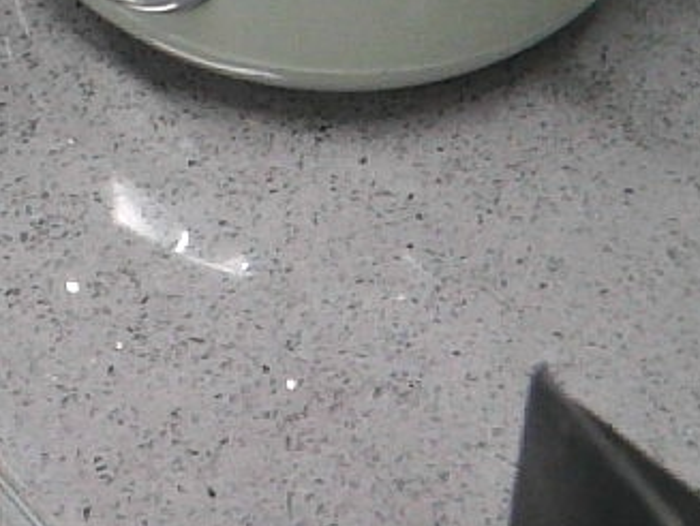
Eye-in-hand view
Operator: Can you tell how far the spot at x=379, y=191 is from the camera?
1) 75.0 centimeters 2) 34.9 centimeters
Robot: 2
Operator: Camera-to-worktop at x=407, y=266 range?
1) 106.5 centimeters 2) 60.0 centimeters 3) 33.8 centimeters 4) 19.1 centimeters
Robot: 3
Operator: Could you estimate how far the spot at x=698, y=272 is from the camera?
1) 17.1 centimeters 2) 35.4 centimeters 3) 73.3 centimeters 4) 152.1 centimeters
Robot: 2
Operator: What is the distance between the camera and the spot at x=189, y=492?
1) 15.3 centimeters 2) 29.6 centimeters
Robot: 2
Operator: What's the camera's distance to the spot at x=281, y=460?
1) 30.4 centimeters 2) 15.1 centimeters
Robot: 1
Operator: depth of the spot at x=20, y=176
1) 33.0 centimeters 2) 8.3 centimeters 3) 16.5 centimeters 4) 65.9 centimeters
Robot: 1
